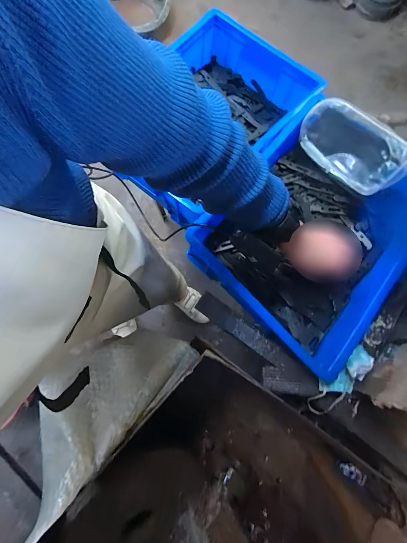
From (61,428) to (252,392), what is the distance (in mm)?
305

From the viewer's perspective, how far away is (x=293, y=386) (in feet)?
1.59

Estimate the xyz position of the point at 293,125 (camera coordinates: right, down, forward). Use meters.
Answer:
(0.179, -0.293, 0.527)

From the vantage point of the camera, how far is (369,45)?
56.40 inches

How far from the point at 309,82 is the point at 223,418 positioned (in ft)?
2.15

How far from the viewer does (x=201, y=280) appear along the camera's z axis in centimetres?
118.6

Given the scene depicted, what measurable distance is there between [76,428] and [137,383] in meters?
0.11

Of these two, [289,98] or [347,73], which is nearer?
[289,98]

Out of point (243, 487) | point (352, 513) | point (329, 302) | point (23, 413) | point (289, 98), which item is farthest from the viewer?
point (23, 413)

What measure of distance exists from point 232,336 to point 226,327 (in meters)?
0.02

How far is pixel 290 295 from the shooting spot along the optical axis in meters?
0.54

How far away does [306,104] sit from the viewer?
1.730 feet

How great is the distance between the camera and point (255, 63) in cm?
57.7

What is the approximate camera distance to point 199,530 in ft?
1.45

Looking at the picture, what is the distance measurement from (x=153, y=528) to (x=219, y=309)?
306 millimetres

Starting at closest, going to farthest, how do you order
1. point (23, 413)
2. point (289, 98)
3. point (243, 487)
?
point (243, 487)
point (289, 98)
point (23, 413)

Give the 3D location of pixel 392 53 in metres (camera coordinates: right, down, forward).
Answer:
(1.073, -1.239, 1.433)

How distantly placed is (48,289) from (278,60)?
2.089 ft

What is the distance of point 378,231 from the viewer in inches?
21.28

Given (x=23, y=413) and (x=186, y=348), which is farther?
(x=23, y=413)

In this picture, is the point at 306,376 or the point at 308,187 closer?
the point at 306,376

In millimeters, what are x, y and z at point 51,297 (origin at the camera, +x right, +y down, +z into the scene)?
(-101, 15, 196)

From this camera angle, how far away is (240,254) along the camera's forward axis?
0.54 m
